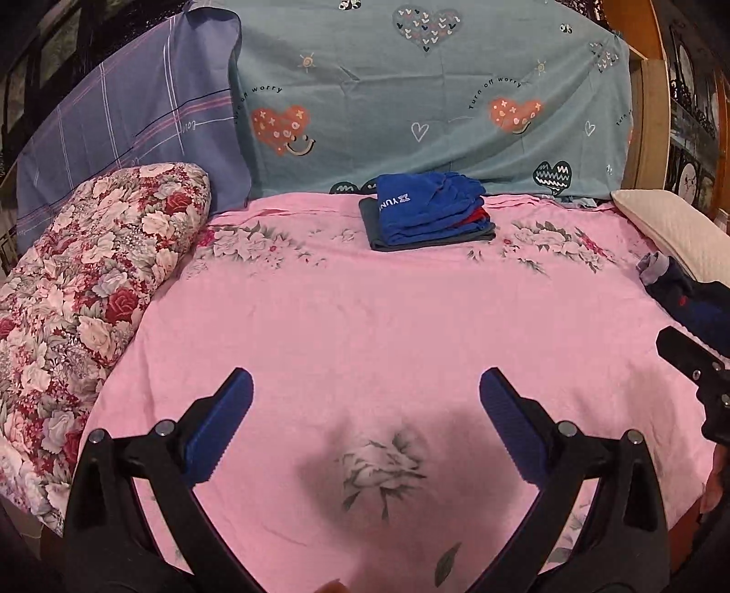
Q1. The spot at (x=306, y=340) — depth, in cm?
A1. Somewhere near 33.5 centimeters.

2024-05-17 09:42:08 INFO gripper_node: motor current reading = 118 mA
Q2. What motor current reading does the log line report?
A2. 118 mA

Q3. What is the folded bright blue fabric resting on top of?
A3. It is resting on top of a folded dark grey garment.

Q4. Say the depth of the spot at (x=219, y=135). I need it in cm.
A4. Roughly 53.6 centimeters.

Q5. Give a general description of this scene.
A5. A two-jawed gripper is held over a surface covered by a pink sheet with printed flowers. A small stack of folded clothes lies near the back, with a bulky floral bundle on the left and a cream pillow on the right. Teal and blue-purple fabrics hang across the back.

